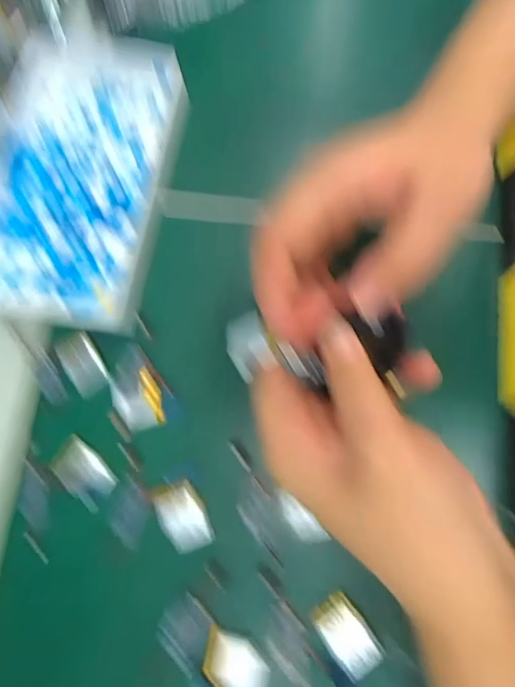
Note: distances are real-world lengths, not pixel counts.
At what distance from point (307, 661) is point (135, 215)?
27.1cm

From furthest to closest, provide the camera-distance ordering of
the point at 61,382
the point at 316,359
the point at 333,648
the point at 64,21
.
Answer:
the point at 64,21
the point at 61,382
the point at 333,648
the point at 316,359

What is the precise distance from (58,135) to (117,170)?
4.8cm

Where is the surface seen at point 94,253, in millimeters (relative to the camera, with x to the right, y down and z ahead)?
(-104, -60, 254)

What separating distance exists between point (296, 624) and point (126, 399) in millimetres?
151

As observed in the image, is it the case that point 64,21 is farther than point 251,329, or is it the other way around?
point 64,21

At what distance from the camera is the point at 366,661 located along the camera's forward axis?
0.734 feet

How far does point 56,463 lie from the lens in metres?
0.240

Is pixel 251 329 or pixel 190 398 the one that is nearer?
pixel 251 329

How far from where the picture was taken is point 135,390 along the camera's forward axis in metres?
0.242

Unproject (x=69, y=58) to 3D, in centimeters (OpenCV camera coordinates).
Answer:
(-13.2, -20.2, 26.1)

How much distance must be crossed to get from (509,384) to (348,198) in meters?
0.162

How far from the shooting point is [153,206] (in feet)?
0.828

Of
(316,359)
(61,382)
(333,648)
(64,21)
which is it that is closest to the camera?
(316,359)

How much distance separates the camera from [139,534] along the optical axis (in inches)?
9.46

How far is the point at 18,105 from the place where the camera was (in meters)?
0.256

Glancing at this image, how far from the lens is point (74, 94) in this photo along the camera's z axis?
259 millimetres

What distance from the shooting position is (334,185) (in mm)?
149

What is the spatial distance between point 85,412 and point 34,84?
22.2 cm

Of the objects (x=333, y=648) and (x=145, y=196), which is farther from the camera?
(x=145, y=196)

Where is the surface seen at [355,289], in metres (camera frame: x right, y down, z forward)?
(0.040, -0.023, 0.159)

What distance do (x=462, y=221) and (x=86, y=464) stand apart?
23.3 cm

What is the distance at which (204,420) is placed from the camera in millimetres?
247
